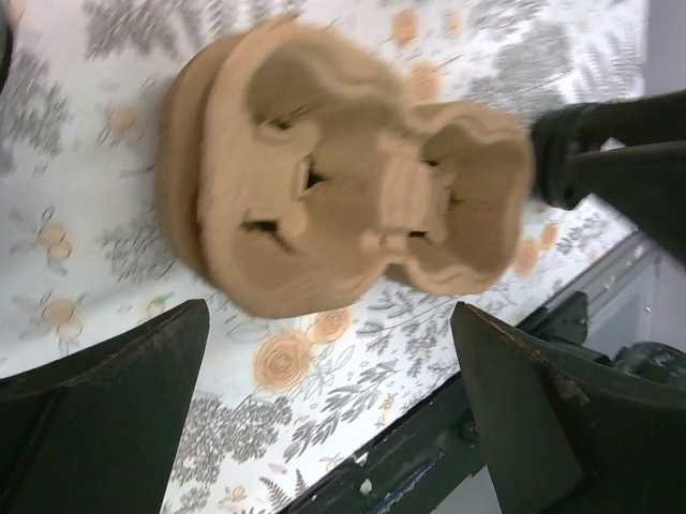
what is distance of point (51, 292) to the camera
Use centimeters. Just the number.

19.0

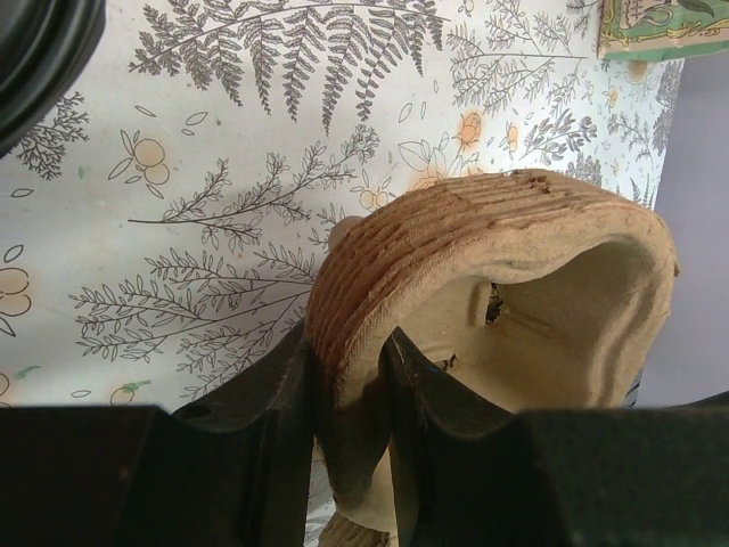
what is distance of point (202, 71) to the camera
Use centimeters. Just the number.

16.3

